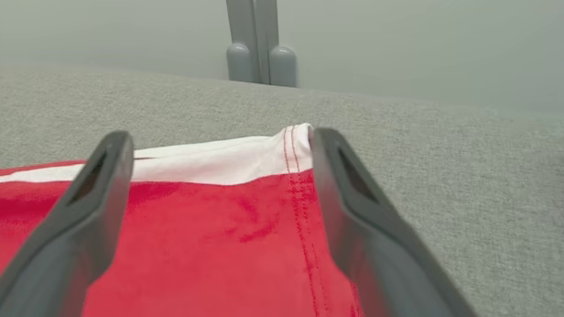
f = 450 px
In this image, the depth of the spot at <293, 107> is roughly 356 millimetres.
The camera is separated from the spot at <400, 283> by 75 millimetres.
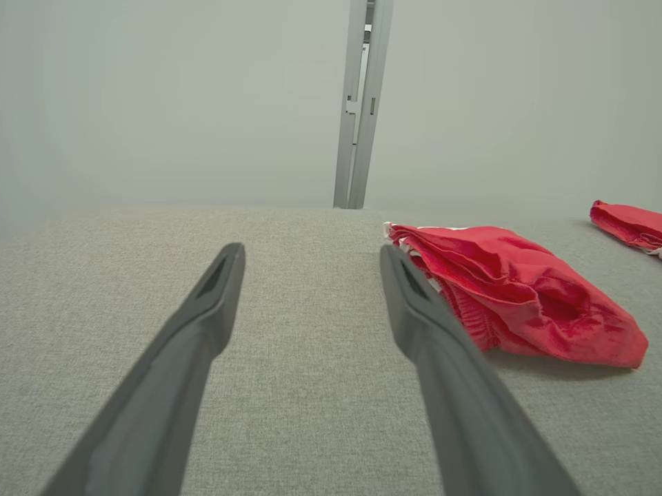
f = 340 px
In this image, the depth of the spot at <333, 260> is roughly 377 millimetres.
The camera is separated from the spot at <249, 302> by 307 millimetres.
